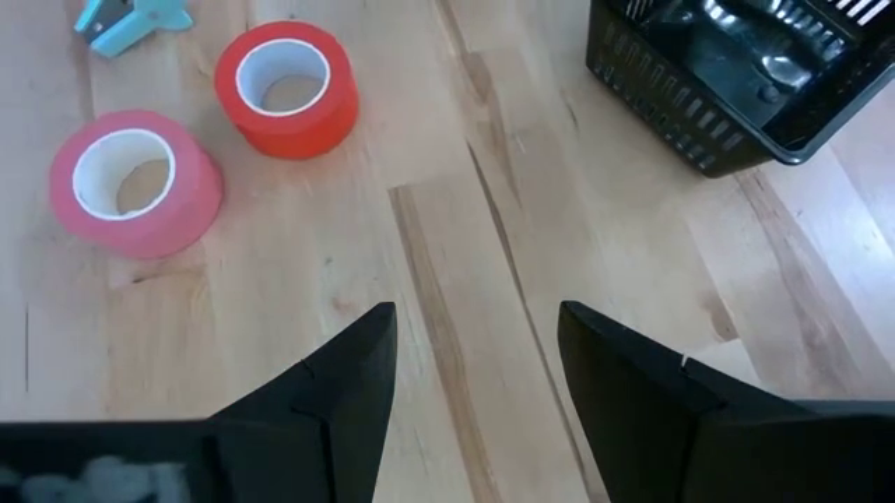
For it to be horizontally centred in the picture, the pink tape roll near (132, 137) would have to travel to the right.
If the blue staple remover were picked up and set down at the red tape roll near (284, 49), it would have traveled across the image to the right.
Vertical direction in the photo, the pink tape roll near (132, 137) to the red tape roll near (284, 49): up.
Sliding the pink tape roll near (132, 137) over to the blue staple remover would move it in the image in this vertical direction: up.
